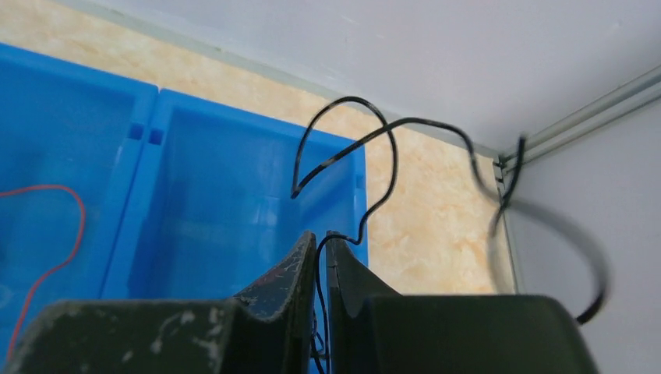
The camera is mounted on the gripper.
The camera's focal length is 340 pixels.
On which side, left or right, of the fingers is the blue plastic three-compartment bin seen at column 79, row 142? left
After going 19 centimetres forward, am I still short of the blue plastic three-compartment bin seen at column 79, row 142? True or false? false
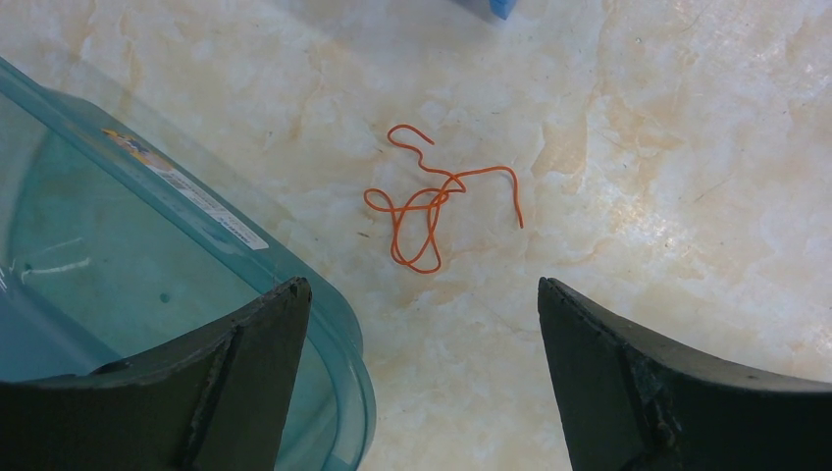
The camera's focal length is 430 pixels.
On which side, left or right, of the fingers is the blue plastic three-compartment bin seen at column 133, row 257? left
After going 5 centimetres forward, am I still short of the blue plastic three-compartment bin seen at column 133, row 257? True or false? true
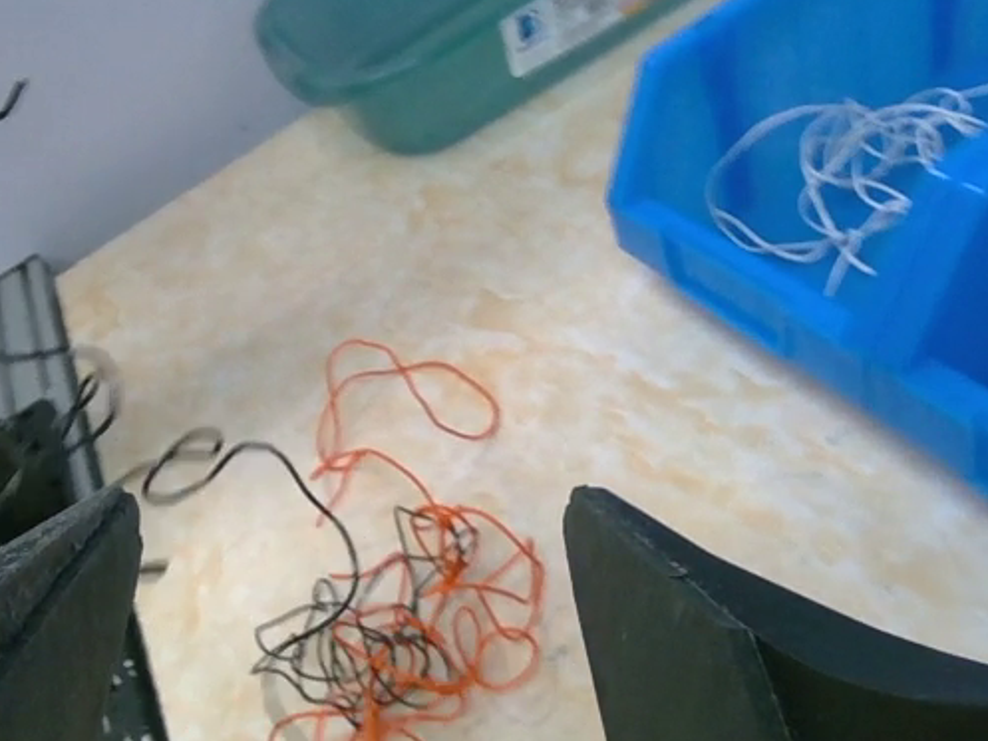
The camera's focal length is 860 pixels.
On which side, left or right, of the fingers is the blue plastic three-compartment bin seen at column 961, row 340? right
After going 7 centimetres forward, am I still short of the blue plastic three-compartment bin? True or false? true
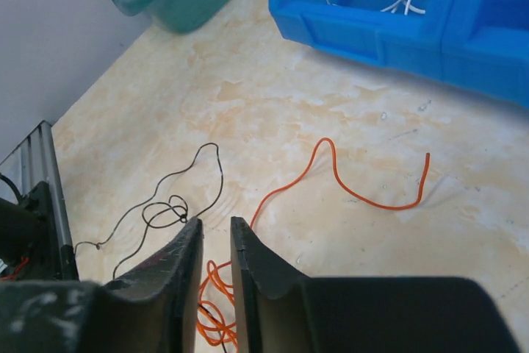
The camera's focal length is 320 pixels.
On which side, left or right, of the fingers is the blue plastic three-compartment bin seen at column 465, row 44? right
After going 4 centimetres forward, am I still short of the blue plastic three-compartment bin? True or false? true
